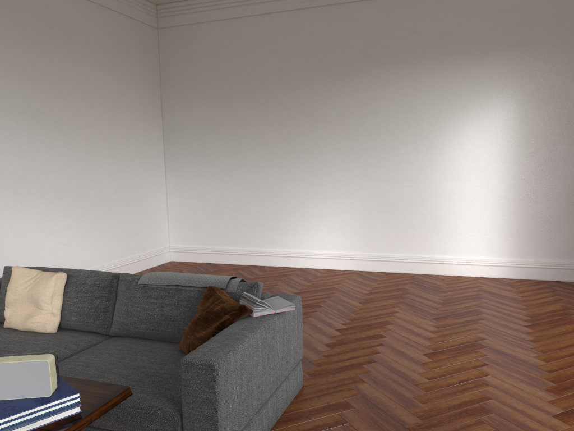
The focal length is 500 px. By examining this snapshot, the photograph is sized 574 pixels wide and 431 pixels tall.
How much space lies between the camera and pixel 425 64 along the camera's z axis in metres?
6.43

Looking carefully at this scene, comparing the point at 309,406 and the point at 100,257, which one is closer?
the point at 309,406

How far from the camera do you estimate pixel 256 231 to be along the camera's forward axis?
7.56 m

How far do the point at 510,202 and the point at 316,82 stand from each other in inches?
120

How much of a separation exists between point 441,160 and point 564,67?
1740 mm

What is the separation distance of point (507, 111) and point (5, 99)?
5.77m

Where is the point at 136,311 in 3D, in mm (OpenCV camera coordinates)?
(-1034, 582, 3413)

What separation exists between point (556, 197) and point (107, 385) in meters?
5.91

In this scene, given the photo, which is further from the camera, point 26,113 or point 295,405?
point 26,113

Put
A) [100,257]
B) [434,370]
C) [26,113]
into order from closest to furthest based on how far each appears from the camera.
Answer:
[434,370]
[26,113]
[100,257]

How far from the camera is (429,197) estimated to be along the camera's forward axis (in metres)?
6.62

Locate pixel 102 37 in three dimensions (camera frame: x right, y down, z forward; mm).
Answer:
(-2435, -2497, 6573)

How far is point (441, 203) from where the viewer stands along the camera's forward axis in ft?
21.6

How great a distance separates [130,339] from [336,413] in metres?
1.47

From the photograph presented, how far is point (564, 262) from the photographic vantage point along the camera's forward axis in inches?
243

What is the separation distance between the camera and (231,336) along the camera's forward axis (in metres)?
2.58

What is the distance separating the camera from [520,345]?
161 inches

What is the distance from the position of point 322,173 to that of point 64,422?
5824 millimetres

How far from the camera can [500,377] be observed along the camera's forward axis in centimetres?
351

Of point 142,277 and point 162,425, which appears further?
point 142,277

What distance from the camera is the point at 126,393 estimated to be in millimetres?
1777

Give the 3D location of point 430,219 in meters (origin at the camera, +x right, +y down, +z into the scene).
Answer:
(1.92, -0.10, 6.65)

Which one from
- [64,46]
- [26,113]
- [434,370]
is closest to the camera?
[434,370]
